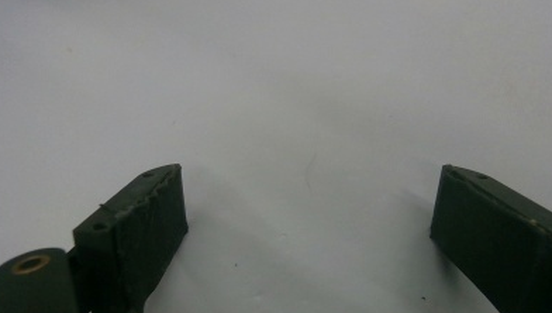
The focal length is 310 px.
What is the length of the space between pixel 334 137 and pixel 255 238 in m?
0.05

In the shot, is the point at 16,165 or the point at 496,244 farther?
the point at 16,165

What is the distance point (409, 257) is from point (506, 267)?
0.128 ft

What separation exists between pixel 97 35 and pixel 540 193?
20.0cm

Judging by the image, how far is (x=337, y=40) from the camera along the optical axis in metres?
0.15

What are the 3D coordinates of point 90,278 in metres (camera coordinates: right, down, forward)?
(-0.034, 0.022, 0.056)

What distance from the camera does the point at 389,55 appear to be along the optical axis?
0.462 ft

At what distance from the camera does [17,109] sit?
5.07 inches

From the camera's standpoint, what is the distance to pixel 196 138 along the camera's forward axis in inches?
4.78

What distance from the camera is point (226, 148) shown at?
0.391ft

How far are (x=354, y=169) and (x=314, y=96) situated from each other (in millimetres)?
37

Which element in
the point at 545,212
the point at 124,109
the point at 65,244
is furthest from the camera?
the point at 124,109

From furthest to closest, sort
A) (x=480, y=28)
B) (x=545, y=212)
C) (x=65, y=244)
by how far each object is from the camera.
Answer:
(x=480, y=28) > (x=65, y=244) > (x=545, y=212)

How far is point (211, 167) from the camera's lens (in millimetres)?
116

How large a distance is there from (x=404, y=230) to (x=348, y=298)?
3.0 cm

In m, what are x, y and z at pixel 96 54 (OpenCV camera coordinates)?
(-0.084, -0.048, 0.143)

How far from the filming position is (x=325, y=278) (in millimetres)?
97

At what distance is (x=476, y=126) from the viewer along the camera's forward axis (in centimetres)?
12.3

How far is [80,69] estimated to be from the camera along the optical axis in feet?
0.46

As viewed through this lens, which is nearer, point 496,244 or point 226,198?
point 496,244

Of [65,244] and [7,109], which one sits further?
[7,109]

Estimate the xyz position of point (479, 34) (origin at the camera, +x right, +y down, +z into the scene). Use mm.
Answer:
(99, -59, 147)

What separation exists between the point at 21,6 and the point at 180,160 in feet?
0.43
